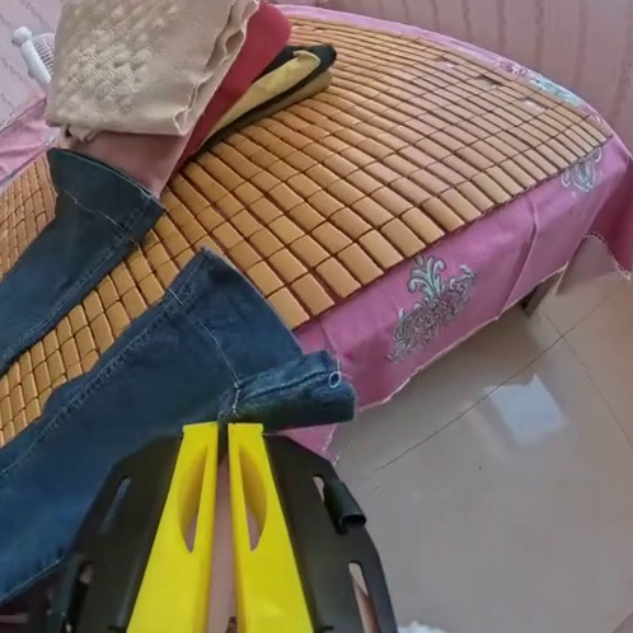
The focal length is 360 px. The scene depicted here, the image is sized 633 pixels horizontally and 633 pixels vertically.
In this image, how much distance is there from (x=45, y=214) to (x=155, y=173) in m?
0.336

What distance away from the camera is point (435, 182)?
371 mm

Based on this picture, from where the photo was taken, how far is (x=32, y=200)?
59.7 cm

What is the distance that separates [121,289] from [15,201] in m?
0.569

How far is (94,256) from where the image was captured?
1.299ft

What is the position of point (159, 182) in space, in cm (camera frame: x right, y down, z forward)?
(-18.0, -17.5, 40.9)

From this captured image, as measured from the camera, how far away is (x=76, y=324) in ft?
1.199

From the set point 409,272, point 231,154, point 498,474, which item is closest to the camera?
point 409,272

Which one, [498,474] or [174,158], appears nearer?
[174,158]

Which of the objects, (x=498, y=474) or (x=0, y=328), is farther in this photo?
(x=498, y=474)

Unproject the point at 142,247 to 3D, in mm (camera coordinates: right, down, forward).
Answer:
(-205, -95, 409)

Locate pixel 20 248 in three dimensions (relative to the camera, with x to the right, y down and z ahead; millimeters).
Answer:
(-512, -164, 507)

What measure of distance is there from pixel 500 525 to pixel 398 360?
509 millimetres

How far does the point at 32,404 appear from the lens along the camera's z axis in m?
0.317

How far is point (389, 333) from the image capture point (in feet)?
1.170

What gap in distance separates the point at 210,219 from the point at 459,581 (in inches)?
30.95

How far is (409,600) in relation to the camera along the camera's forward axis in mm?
572

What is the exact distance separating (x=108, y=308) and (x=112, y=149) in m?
0.204

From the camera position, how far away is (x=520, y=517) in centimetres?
63.4

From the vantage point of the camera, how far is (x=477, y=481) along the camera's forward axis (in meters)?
0.687

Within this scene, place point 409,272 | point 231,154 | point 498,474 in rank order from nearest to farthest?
point 409,272 → point 231,154 → point 498,474

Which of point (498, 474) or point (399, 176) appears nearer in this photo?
point (399, 176)

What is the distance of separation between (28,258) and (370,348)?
536 millimetres
